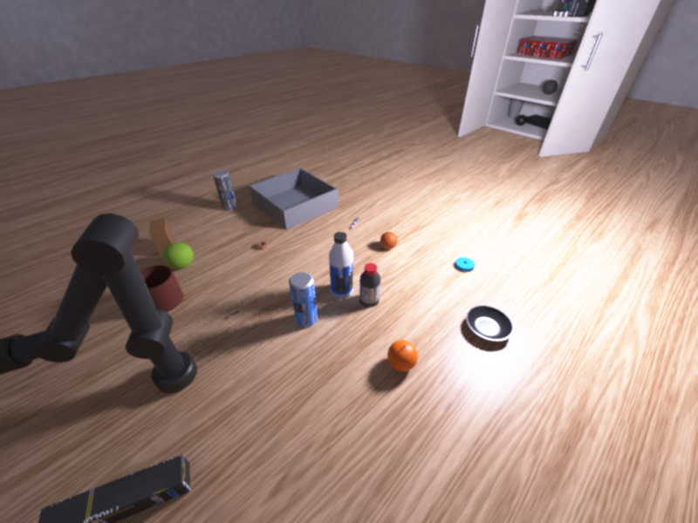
Q: Report the depth difference of the bin at (293, 194) with respect to the bowl at (489, 322).
A: 0.479 meters
Q: Report the depth difference of point (84, 434) with respect to the box at (123, 495).
A: 0.105 meters
Q: Report the depth difference of point (111, 209) with respect to point (177, 478).
A: 0.682 meters
Q: Hey, which is nearer the camera, point (509, 207) or point (195, 443)?
A: point (195, 443)
Q: The bin at (293, 194) is how far from the bowl at (489, 322)?
A: 0.828 meters
Q: Let me know the depth of point (470, 327).
A: 0.745 meters
Q: Report the depth value at point (133, 132).
A: 1.801 meters
